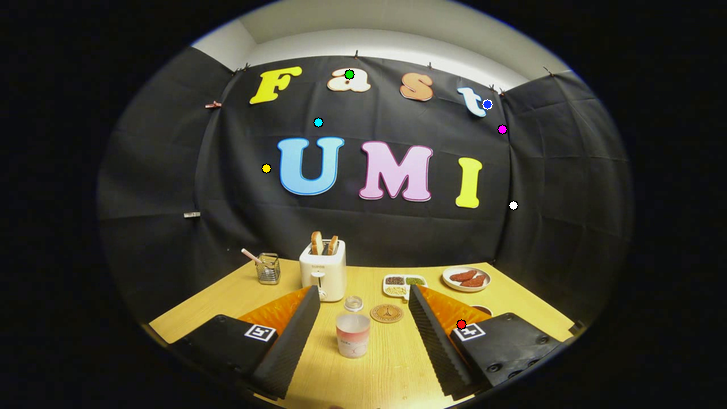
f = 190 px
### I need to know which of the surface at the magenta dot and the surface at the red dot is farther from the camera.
the surface at the magenta dot

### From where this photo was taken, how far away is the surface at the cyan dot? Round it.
About 0.78 metres.

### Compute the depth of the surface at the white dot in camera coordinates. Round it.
0.92 metres.

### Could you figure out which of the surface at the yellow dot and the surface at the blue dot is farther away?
The surface at the blue dot is the more distant one.

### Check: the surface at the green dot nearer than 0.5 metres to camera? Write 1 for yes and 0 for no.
0

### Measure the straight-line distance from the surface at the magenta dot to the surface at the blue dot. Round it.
That's roughly 0.24 metres.

